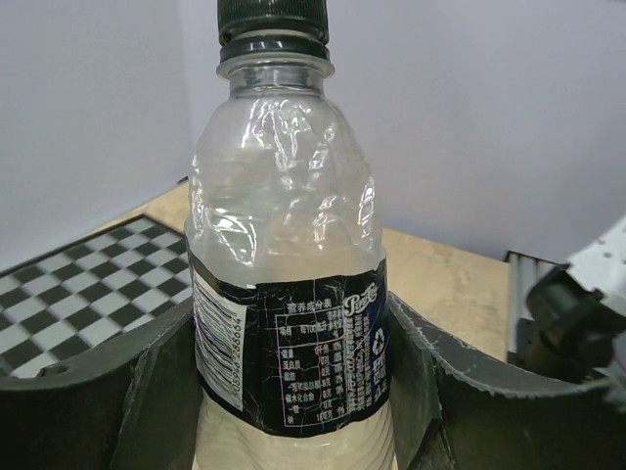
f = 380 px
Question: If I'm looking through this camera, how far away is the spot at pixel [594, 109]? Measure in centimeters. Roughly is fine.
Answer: 56 cm

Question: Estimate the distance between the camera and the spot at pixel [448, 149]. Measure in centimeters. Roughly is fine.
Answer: 67 cm

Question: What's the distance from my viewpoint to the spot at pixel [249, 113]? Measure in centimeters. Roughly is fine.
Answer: 9 cm

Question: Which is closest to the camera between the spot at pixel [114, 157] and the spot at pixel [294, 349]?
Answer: the spot at pixel [294, 349]

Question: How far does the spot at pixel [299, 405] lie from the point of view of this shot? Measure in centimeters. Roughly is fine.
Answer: 9 cm

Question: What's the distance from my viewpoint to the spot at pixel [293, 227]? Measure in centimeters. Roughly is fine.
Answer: 9 cm

